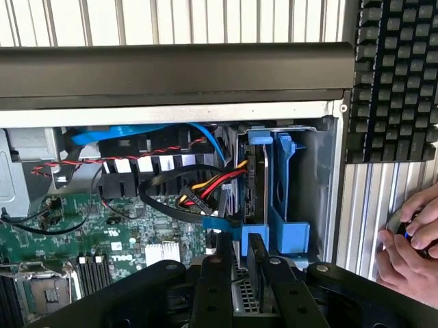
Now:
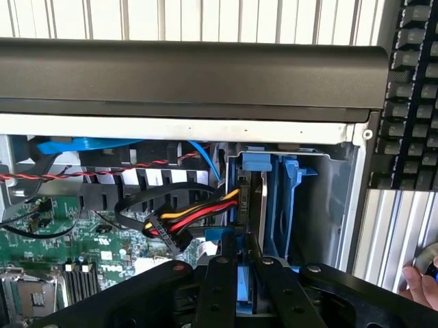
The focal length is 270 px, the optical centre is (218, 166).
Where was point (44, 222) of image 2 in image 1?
[56, 219]
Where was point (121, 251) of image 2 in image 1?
[131, 239]
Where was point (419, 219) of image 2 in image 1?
[388, 188]
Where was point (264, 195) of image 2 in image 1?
[266, 166]
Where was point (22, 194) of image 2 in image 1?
[64, 179]
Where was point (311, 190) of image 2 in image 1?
[301, 162]
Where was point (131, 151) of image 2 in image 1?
[147, 141]
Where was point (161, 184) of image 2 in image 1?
[172, 168]
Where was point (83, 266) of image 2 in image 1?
[97, 257]
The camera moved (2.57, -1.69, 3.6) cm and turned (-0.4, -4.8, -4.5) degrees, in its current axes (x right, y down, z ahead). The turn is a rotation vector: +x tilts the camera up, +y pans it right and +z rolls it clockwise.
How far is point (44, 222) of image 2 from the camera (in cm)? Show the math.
In image 1: (56, 219)
Lens distortion: small
Corrected for the turn = (56, 219) rotated by (0.4, 4.8, 4.5) degrees = (82, 203)
Disparity in x = 82 - 44 = 38 px
Pixels from centre = 82 - 218 = -136 px
Depth = (focal length × move right - pixels from centre × move ahead) / disparity = (270 × 2.57 - (-136) × 3.6) / 38 = (693.9 - (-489.6)) / 38 = 1183.5 / 38 = 31.1 cm
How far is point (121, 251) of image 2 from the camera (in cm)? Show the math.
In image 1: (131, 239)
Lens distortion: small
Corrected for the turn = (131, 239) rotated by (0.4, 4.8, 4.5) degrees = (150, 229)
Disparity in x = 150 - 121 = 29 px
Pixels from centre = 150 - 218 = -68 px
Depth = (focal length × move right - pixels from centre × move ahead) / disparity = (270 × 2.57 - (-68) × 3.6) / 29 = (693.9 - (-244.8)) / 29 = 938.7 / 29 = 32.4 cm
